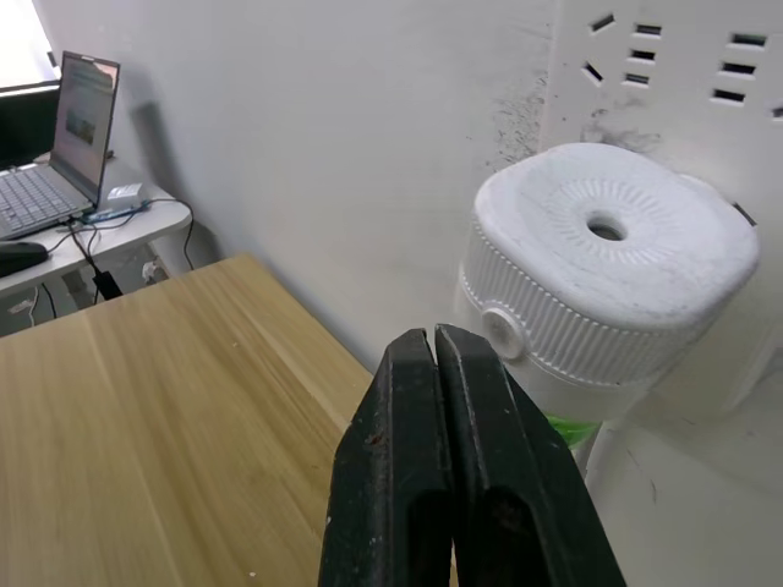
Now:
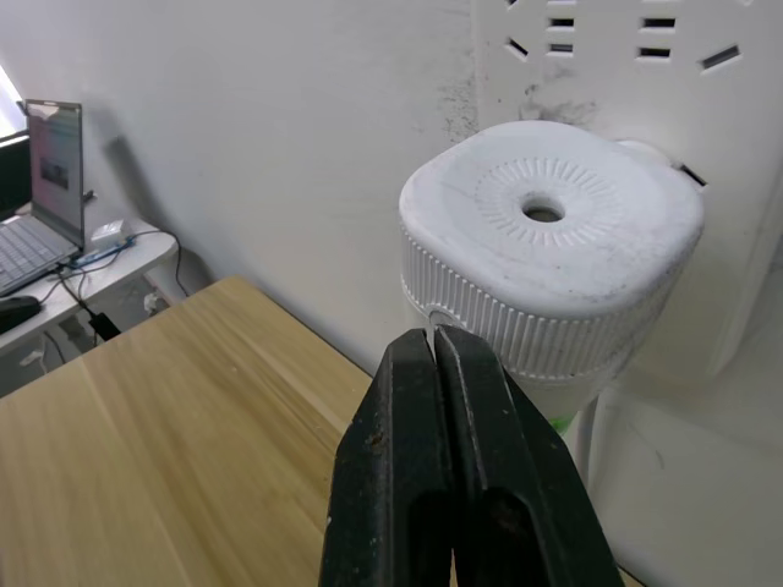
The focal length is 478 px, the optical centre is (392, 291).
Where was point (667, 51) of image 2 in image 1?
[741, 96]
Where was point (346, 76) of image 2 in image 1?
[405, 76]
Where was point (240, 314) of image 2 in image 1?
[247, 293]
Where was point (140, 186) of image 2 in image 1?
[163, 153]
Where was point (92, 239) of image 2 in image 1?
[107, 197]
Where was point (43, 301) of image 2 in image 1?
[51, 250]
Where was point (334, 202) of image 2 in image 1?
[366, 196]
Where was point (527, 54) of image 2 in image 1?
[602, 80]
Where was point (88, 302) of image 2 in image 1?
[95, 259]
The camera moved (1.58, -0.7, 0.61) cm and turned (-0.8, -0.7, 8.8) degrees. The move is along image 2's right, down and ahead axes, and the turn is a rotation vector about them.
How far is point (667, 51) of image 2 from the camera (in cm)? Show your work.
Match in image 1: (741, 96)
Lens distortion: small
Without the rotation = (741, 96) rotated by (0.8, 0.7, -8.8) degrees = (717, 34)
Parallax in x = 717 - 667 = 50 px
Pixels from centre = 717 - 392 = 325 px
Depth = (focal length × move right - pixels from centre × move ahead) / parallax = (478 × 1.58 - 325 × 0.61) / 50 = (755.24 - 198.25) / 50 = 556.99 / 50 = 11.1 cm
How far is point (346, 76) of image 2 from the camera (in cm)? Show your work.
Match in image 1: (405, 76)
Lens distortion: small
Without the rotation = (405, 76) rotated by (0.8, 0.7, -8.8) degrees = (377, 68)
Parallax in x = 377 - 346 = 31 px
Pixels from centre = 377 - 392 = -15 px
Depth = (focal length × move right - pixels from centre × move ahead) / parallax = (478 × 1.58 - (-15) × 0.61) / 31 = (755.24 - (-9.15)) / 31 = 764.39 / 31 = 24.7 cm
